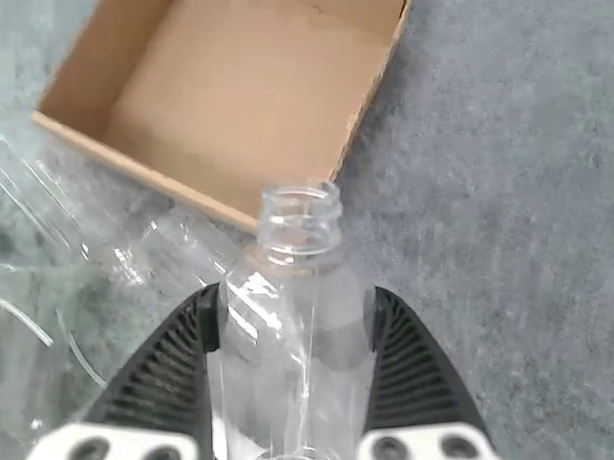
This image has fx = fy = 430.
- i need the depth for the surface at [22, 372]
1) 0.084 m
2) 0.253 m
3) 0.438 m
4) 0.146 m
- 2) 0.253 m
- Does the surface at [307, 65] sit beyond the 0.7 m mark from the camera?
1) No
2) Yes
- 1) No
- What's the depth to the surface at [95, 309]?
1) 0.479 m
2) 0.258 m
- 2) 0.258 m
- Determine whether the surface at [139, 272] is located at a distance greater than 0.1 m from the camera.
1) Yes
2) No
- 1) Yes
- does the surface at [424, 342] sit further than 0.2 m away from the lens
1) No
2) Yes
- 1) No
